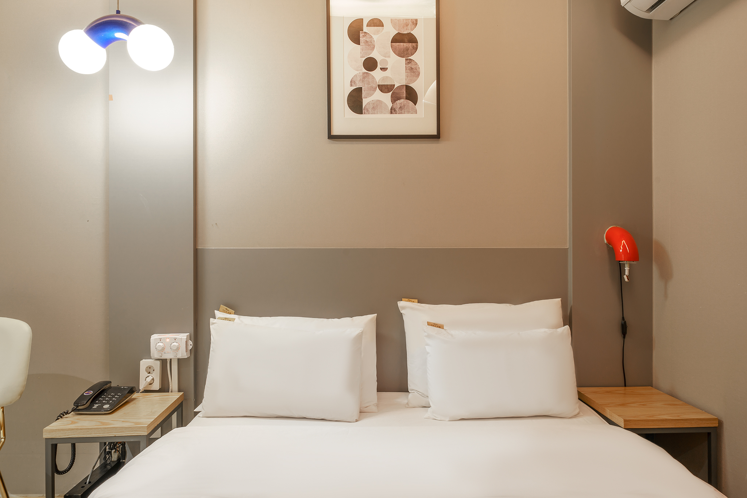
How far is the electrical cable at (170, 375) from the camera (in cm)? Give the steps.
Opposite edges: (168, 358), (171, 392)
Physical size ~ 14.1 cm
Apparent size = sqrt((171 - 168)**2 + (392 - 358)**2) = 34 px
Focal length ~ 500 px
Distance from the camera = focal length * physical size / apparent size = 500 * 14.1 / 34 = 207.4 cm
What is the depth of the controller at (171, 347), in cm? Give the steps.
Opposite edges: (150, 346), (191, 345)
Physical size ~ 17.0 cm
Apparent size = sqrt((191 - 150)**2 + (346 - 345)**2) = 41 px
Distance from the camera = focal length * physical size / apparent size = 500 * 17.0 / 41 = 207.3 cm
